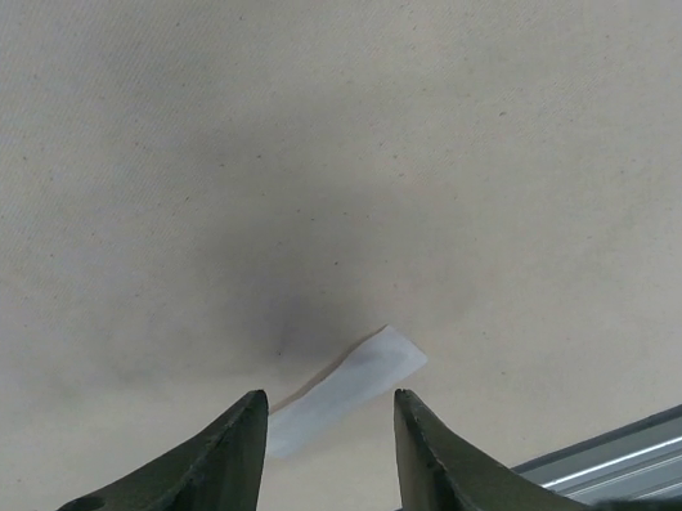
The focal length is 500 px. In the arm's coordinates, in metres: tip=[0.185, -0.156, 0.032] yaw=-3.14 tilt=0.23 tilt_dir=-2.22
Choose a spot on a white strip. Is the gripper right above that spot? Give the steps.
White strip: at (386, 357)
Going straight down, the gripper lands at: (325, 354)
Offset right in the image ≈ 0.020 m
Offset up in the image ≈ -0.002 m
Image right, in the arm's axes = (cos(yaw), sin(yaw)) = (cos(-3.14), sin(-3.14)) = (-1.000, -0.002)
Image up, in the arm's axes = (-sin(yaw), cos(yaw)) = (0.002, -1.000)
Move = offset right × image right + offset up × image up = 0.020 × (-1.000, -0.002) + (-0.002) × (0.002, -1.000) = (-0.020, 0.002) m
Goal = tip + move = (0.185, -0.156) + (-0.020, 0.002) = (0.165, -0.154) m
Distance to move = √((-0.020)² + 0.002²) = 0.02010 m
Lined up (within 0.02 m)? 0.02010 ≥ 0.02, so no
